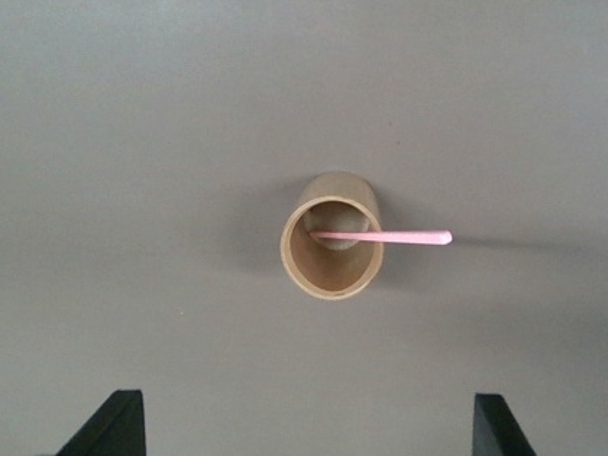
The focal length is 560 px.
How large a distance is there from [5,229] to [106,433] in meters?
0.543

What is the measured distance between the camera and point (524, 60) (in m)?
0.493

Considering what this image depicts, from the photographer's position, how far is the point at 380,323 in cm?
58.3

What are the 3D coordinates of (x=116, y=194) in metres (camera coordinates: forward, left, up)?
(0.580, 0.187, 0.034)

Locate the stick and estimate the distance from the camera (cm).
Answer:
(384, 236), 41.2 cm

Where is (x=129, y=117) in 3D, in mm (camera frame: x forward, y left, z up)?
(556, 169, 108)

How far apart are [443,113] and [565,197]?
145 millimetres

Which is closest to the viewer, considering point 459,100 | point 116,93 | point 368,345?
point 459,100

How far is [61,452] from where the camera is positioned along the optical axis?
124 millimetres

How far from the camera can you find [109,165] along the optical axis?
1.877 ft

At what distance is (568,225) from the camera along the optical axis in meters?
0.530

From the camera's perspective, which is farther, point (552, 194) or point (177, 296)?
point (177, 296)

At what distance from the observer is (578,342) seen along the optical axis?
22.12 inches

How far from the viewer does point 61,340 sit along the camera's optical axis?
634 millimetres

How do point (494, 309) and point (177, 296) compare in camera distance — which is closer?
point (494, 309)

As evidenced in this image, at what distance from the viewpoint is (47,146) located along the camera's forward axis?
0.575 m

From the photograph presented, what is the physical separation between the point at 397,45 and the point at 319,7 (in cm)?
7.9

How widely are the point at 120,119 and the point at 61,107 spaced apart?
0.060m
